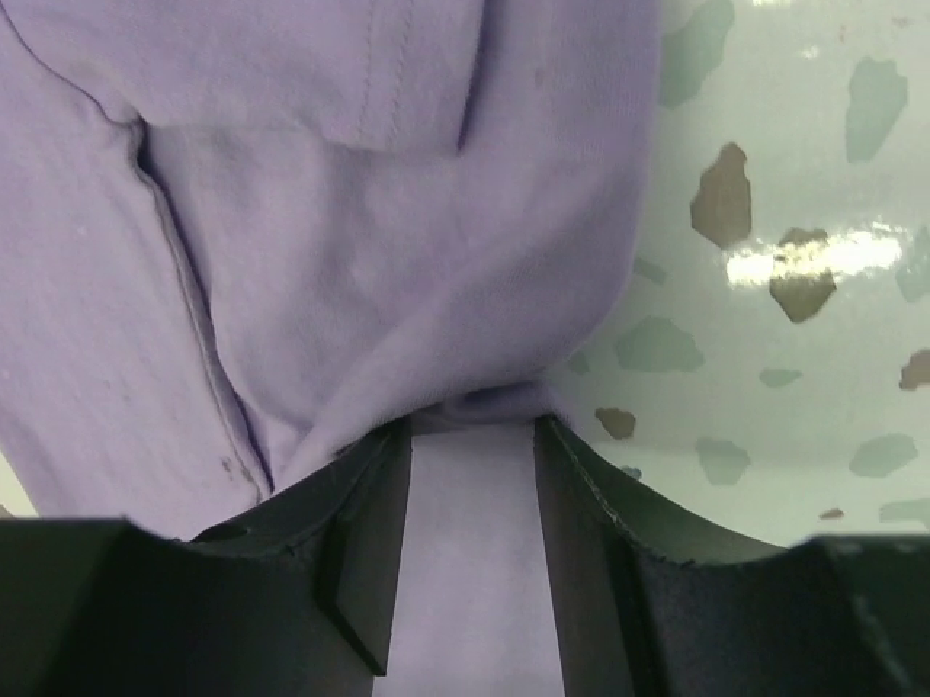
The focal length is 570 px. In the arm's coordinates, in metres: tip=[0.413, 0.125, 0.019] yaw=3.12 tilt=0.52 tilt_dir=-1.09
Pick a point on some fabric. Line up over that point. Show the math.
Fabric: pixel (305, 224)
Spot straight below the gripper: (472, 423)
Gap right in the picture ≈ -0.041 m
Gap up in the picture ≈ 0.050 m
Picture right, in the arm's axes = (cos(yaw), sin(yaw)) = (cos(3.12), sin(3.12)) = (-1.000, 0.022)
Picture up, in the arm's axes = (-sin(yaw), cos(yaw)) = (-0.022, -1.000)
Move = gap right × picture right + gap up × picture up = -0.041 × (-1.000, 0.022) + 0.050 × (-0.022, -1.000) = (0.040, -0.051) m
New position = tip + move = (0.413, 0.125) + (0.040, -0.051) = (0.453, 0.074) m
Length of the move = √(0.040² + (-0.051)²) = 0.065 m
Lined up before the move (within 0.02 m)? 0.065 ≥ 0.02, so no
